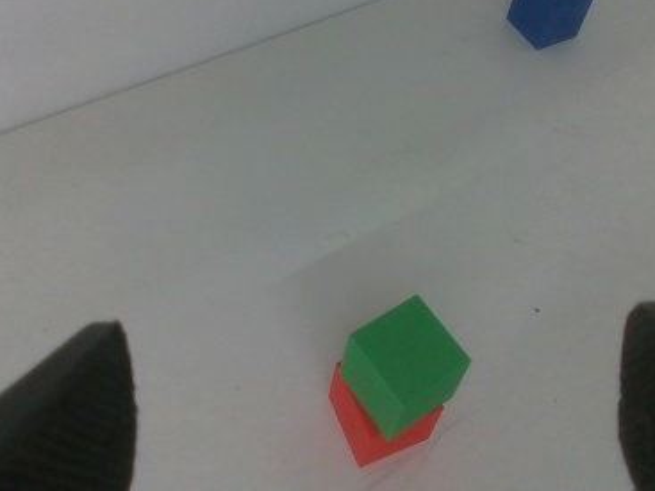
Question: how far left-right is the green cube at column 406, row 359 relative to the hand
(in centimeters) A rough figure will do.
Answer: Right 2 centimeters.

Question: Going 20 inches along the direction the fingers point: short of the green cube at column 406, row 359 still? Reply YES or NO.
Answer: NO.

